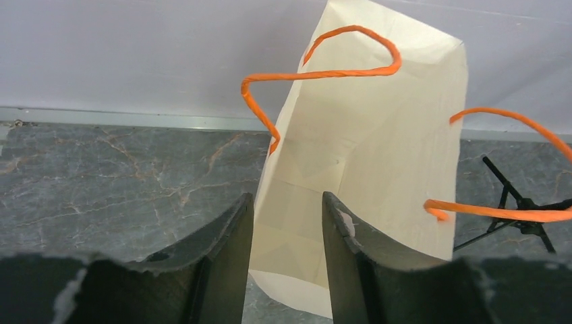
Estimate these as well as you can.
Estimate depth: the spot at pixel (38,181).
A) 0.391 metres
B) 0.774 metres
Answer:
A
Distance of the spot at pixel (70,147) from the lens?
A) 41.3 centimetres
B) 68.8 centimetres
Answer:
A
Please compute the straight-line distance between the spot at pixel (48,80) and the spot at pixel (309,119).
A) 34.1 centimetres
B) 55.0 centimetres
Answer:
A
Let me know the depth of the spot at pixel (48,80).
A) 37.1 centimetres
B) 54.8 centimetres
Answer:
A
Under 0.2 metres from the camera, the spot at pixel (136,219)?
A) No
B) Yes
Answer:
A
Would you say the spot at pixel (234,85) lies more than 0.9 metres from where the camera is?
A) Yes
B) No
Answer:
B
